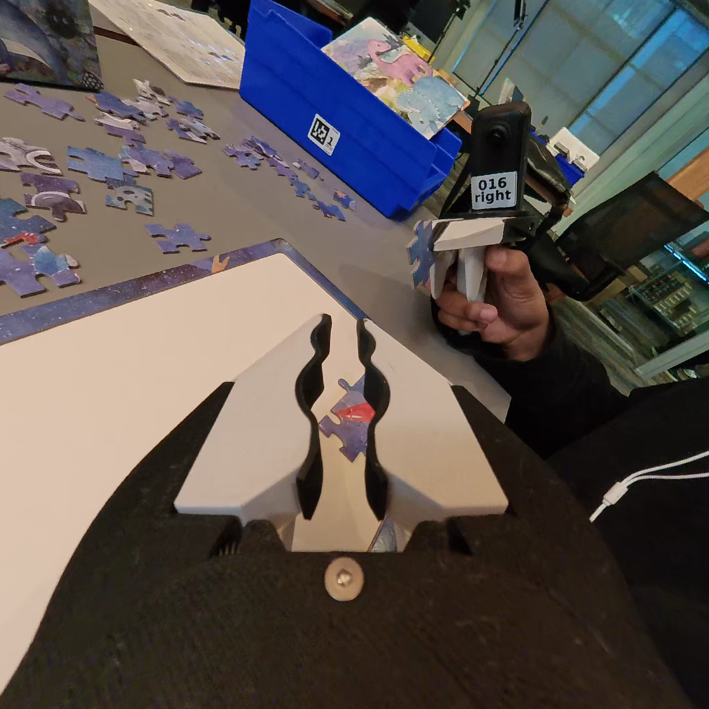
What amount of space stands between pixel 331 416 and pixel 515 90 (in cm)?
266.5

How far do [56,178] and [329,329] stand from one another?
22.0 centimetres

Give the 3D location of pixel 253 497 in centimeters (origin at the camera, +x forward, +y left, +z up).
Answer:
(6.5, 2.0, -2.8)

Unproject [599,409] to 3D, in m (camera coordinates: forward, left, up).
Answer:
(0.341, -0.248, -0.056)

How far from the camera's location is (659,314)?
4234mm

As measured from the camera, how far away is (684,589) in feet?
0.532

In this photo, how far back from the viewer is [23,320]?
15.1 cm

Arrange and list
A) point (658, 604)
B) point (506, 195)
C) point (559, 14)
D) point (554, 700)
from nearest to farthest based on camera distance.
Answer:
point (554, 700), point (658, 604), point (506, 195), point (559, 14)

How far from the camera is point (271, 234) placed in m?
0.296

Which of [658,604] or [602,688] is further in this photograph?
[658,604]

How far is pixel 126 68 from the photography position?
33.6 cm

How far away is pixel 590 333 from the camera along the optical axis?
3399 mm

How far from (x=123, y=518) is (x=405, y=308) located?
30.3cm

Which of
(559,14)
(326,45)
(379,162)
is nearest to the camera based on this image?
(379,162)

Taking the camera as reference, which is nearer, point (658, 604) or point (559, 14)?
point (658, 604)

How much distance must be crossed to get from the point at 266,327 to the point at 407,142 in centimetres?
30.8

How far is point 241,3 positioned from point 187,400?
282.6cm

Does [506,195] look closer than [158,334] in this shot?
No

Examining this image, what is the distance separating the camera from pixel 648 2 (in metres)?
4.190

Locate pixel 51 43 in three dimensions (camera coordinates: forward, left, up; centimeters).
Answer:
(24.7, 23.1, 23.7)

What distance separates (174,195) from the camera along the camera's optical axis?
26.0 cm

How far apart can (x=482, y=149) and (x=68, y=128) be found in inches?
12.95

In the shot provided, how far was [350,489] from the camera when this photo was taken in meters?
0.187
